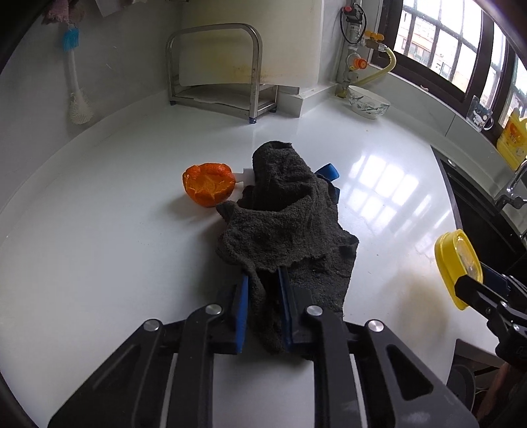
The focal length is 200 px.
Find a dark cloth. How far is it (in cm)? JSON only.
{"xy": [283, 210], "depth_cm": 12.9}
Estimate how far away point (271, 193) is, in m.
0.15
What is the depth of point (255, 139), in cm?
26.9
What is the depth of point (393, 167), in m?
0.27
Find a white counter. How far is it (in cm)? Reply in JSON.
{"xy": [98, 229], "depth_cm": 15.3}
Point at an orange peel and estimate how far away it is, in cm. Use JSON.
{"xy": [208, 183], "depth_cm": 17.0}
